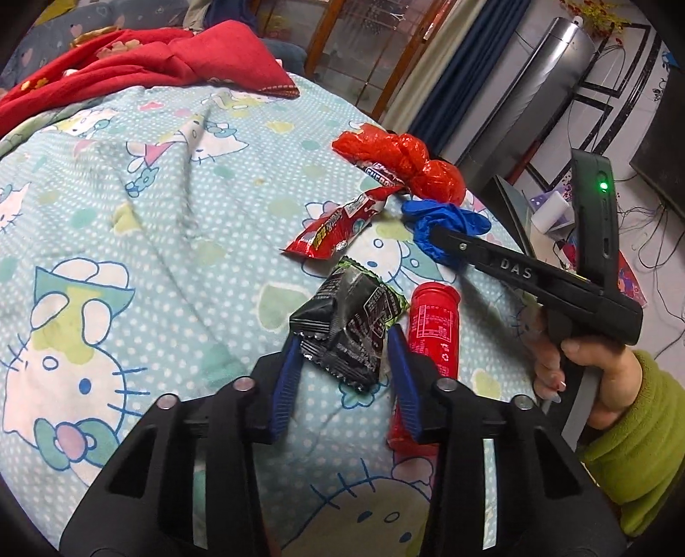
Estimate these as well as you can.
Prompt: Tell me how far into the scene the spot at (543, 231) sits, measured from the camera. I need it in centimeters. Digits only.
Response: 91.3

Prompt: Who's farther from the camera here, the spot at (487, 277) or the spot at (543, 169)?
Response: spot at (543, 169)

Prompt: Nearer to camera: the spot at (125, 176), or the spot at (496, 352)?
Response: spot at (125, 176)

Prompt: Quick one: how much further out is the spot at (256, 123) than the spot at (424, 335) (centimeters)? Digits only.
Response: 11.8

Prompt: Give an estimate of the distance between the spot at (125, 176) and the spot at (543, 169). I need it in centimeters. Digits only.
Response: 202.3

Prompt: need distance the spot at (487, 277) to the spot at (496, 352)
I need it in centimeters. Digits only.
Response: 8.1

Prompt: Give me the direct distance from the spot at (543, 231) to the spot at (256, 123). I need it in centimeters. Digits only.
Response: 119.7

